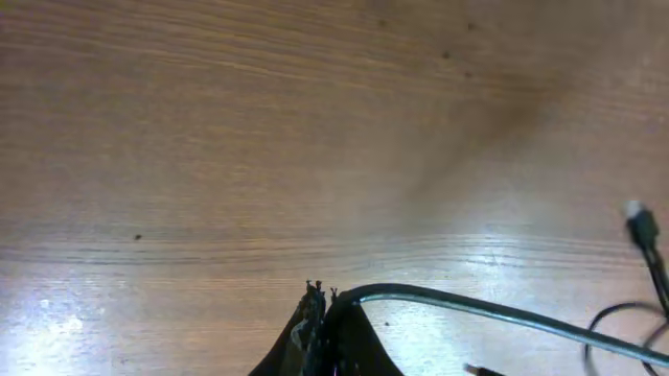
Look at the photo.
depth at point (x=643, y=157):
35.8 cm
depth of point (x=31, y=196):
25.3 cm
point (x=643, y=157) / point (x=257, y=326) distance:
43.6 cm
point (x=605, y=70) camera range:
32.2 cm
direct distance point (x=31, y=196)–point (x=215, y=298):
16.1 cm
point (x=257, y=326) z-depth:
32.1 cm
